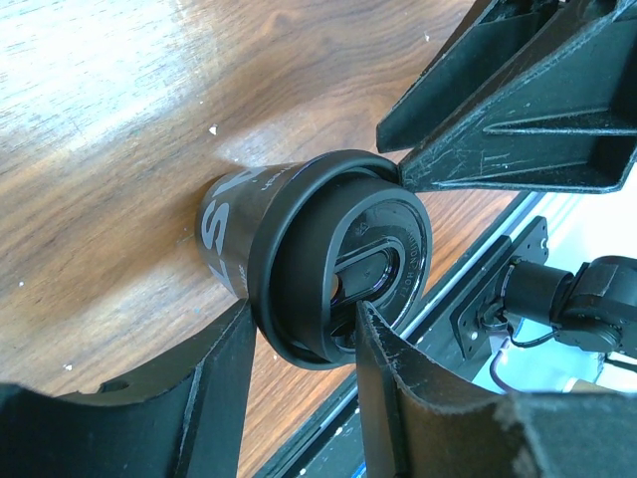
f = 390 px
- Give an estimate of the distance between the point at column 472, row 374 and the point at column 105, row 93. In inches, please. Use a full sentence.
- The distance from the point at column 472, row 374 to the point at column 105, row 93 is 17.6 inches.
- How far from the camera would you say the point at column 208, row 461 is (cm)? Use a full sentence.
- From the lens, the point at column 208, row 461 is about 6.6 centimetres away.
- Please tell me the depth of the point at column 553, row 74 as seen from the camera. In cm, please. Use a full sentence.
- Relative to the camera, the point at column 553, row 74 sits at a depth of 12.5 centimetres.
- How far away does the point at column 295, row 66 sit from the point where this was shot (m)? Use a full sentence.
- The distance between the lens and the point at column 295, row 66 is 0.224 metres.
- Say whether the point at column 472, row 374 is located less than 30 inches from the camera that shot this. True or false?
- true
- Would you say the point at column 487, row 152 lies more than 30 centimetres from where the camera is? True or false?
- false
